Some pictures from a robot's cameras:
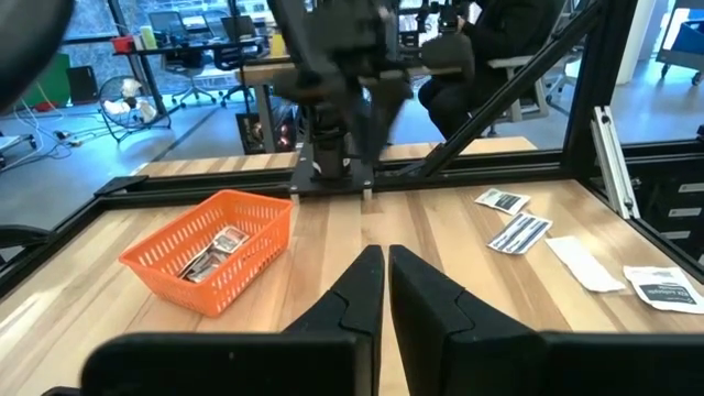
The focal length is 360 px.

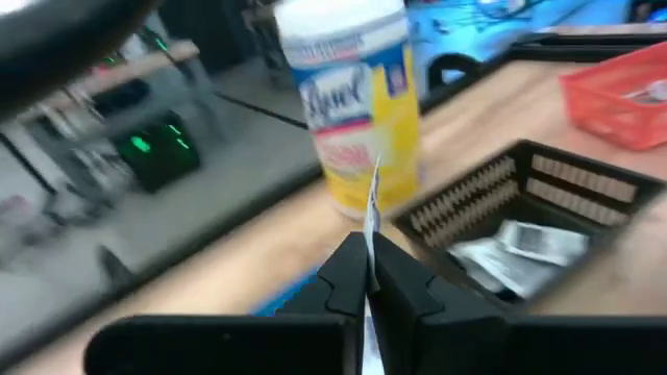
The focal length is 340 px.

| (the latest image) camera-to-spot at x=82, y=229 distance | 2.55 m |
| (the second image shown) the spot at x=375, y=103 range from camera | 0.29 m |
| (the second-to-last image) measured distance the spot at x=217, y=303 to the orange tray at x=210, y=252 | 0.08 m |
